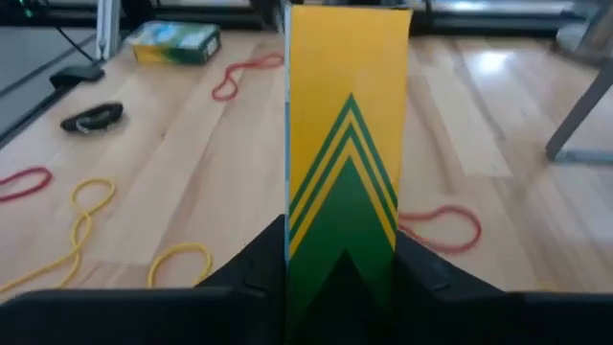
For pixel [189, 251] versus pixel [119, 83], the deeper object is pixel [119, 83].
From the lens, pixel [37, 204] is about 243 millimetres away.
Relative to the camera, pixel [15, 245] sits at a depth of 217 millimetres.
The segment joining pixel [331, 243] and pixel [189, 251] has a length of 164 millimetres.
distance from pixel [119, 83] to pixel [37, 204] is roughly 196 millimetres
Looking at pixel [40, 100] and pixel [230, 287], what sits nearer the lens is pixel [230, 287].
